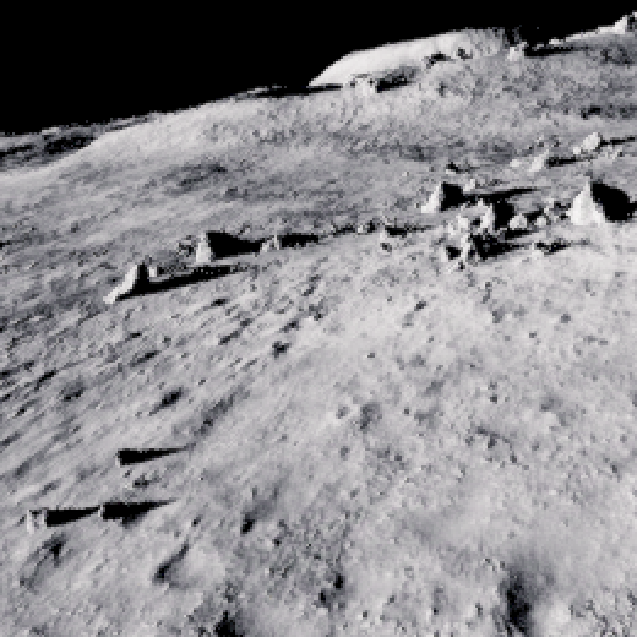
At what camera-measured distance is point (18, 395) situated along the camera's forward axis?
20.3 m

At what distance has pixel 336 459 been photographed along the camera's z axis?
36.2 ft

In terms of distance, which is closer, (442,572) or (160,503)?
(442,572)

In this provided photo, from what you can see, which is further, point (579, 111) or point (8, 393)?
point (579, 111)

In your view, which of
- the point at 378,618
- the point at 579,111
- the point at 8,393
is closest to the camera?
the point at 378,618

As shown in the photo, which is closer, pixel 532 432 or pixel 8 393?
pixel 532 432

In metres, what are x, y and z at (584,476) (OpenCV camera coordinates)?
(3.01, 1.77, 8.46)

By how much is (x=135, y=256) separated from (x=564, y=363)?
108 feet

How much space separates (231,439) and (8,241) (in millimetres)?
51861

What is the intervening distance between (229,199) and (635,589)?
53.9 metres

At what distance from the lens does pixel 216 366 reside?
17.9 metres

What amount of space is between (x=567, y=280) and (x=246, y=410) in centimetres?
704

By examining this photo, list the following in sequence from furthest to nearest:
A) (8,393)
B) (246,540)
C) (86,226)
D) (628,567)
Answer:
(86,226) > (8,393) > (246,540) > (628,567)

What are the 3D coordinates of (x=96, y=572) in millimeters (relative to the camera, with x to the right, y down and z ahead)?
(-2506, 2992, 10070)

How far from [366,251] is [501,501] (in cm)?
2079

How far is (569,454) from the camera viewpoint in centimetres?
901

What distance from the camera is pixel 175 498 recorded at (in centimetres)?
1146

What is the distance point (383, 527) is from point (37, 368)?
1607 cm

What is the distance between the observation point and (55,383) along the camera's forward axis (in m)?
20.6

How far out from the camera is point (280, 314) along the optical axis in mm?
21287

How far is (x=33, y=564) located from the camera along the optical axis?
1083cm

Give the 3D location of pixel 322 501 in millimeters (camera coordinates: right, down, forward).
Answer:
(131, 2260, 10004)

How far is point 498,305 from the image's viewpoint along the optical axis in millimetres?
15701
